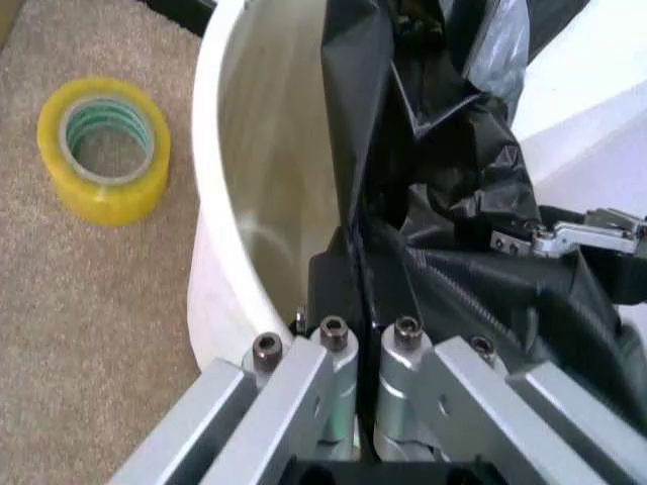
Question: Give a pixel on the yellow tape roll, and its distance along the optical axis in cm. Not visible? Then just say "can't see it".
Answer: (103, 150), 39.9 cm

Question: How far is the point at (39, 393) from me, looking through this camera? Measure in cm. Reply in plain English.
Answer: Roughly 30.8 cm.

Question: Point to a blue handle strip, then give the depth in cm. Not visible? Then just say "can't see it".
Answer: can't see it

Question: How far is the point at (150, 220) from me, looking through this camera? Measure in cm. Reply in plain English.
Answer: About 39.8 cm.

